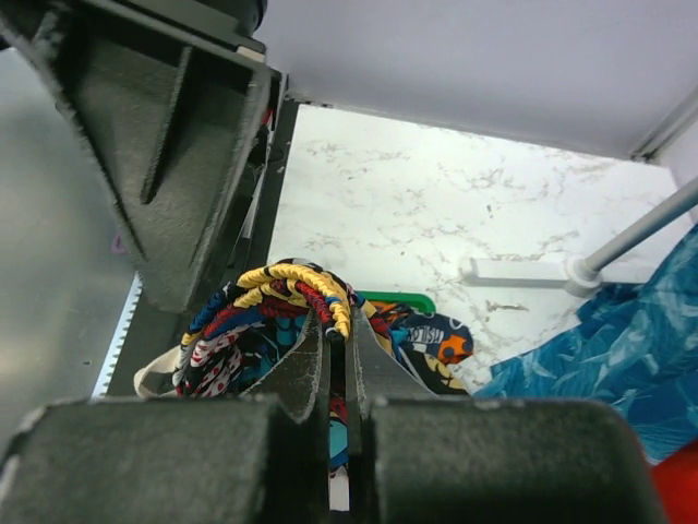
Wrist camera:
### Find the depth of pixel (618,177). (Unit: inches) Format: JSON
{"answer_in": 30.2}

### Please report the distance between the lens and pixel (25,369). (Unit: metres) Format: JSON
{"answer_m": 0.461}

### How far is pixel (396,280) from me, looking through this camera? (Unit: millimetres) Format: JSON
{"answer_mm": 589}

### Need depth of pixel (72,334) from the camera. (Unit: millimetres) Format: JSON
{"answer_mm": 487}

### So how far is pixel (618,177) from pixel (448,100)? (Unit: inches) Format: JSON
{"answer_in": 13.3}

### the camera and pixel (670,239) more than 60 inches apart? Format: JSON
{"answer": false}

